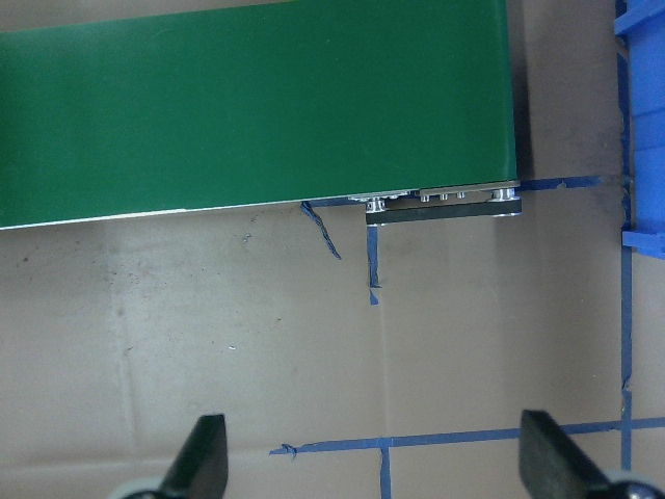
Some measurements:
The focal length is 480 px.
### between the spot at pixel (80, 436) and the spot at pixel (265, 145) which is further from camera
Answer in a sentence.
For the spot at pixel (80, 436) versus the spot at pixel (265, 145), the deeper object is the spot at pixel (80, 436).

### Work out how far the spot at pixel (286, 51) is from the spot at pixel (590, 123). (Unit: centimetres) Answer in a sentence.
The spot at pixel (590, 123) lies at a distance from the spot at pixel (286, 51) of about 28.5 cm.

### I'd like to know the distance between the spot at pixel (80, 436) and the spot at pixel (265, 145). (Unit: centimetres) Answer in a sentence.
The distance of the spot at pixel (80, 436) from the spot at pixel (265, 145) is about 34.7 cm.

